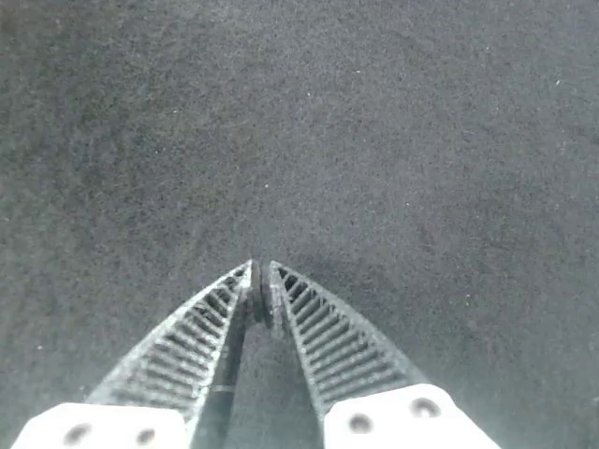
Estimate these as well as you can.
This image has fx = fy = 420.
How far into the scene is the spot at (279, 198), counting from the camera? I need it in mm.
160 mm
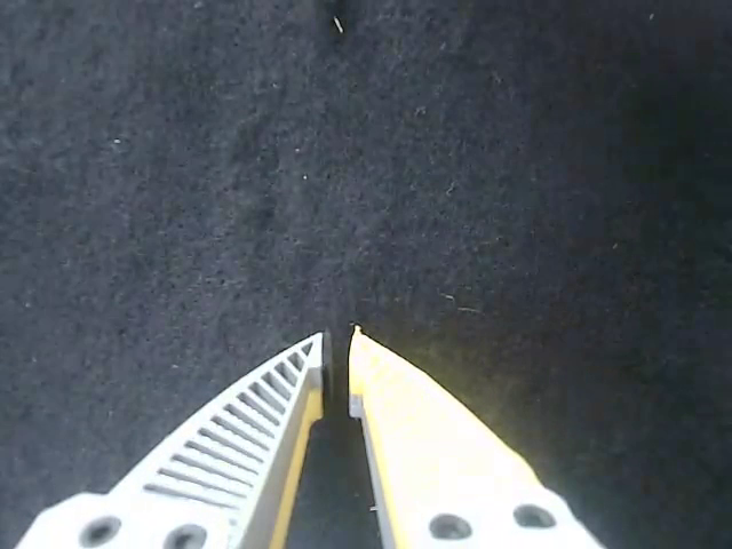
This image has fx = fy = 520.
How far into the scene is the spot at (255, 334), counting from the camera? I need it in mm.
140 mm
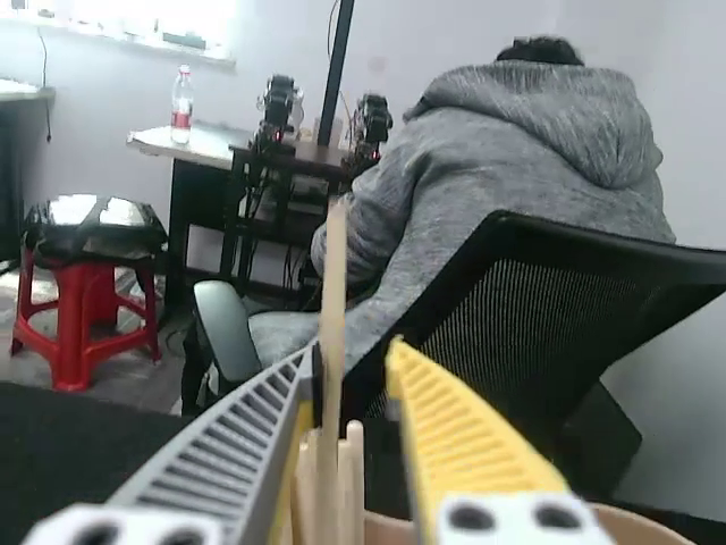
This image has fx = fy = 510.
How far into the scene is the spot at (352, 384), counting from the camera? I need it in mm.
533 mm
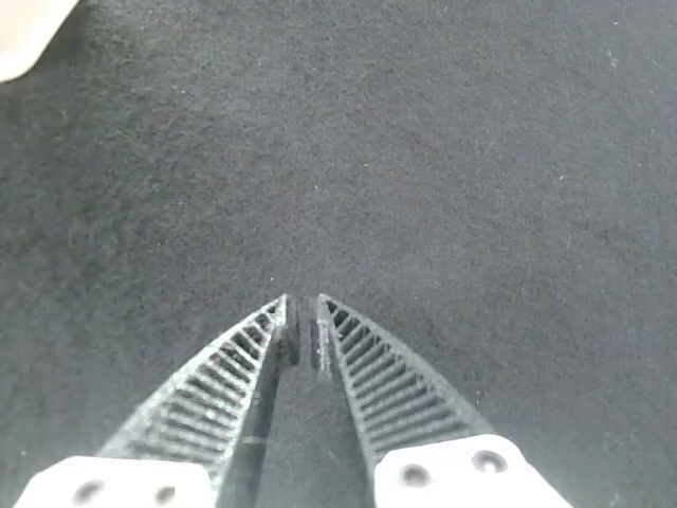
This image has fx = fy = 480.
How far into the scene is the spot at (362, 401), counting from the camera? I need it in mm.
92 mm
